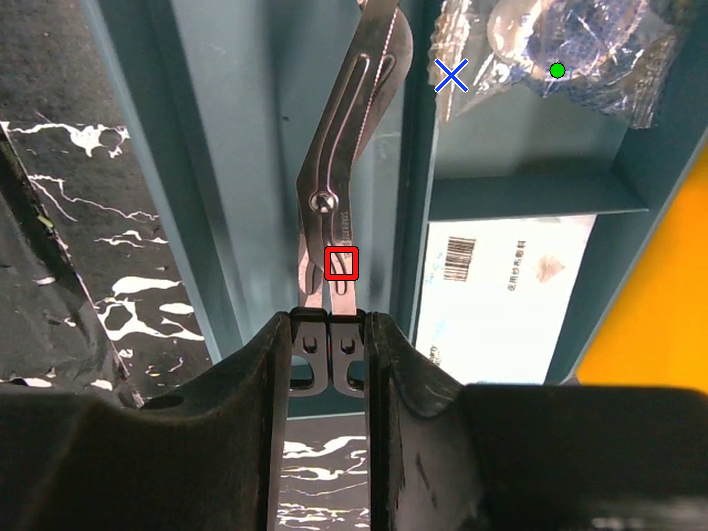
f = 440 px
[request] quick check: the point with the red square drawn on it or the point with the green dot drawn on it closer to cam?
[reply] point with the green dot drawn on it
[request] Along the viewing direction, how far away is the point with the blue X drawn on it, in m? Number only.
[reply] 0.098
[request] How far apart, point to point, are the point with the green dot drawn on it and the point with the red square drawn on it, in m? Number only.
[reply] 0.078
